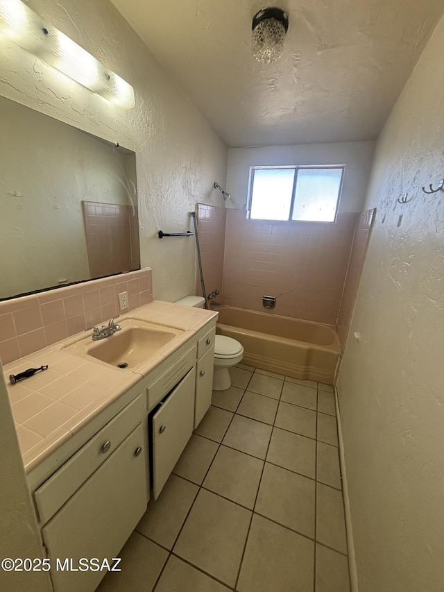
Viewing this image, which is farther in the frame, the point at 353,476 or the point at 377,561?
the point at 353,476

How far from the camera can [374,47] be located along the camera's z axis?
48.1 inches

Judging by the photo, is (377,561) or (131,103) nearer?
(377,561)

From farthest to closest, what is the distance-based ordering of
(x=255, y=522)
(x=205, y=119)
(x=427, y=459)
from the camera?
(x=205, y=119)
(x=255, y=522)
(x=427, y=459)

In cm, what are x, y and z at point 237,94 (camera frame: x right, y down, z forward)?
(12, -152, 171)

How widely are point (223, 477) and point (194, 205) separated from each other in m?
2.14

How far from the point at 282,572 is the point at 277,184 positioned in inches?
126

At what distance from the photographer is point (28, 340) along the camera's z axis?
972mm

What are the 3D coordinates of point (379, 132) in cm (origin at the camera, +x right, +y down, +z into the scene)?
(148, -154, 215)

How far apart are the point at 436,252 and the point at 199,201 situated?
1.94m

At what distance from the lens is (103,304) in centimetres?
133

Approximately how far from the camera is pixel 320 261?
9.01 ft

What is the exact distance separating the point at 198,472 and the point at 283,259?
91.9 inches

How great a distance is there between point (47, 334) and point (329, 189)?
9.67ft

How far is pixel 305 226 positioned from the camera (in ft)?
8.98

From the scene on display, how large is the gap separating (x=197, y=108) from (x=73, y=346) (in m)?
2.12

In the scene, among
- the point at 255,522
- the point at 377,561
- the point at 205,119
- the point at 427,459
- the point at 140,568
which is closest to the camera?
the point at 427,459

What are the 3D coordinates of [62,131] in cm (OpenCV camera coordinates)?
(-73, -76, 105)

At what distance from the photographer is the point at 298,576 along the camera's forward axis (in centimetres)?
101

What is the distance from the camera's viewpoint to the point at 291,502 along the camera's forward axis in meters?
1.29

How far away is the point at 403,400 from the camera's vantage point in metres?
0.85

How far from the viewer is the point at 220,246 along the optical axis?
9.77 ft

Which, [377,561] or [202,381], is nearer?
[377,561]
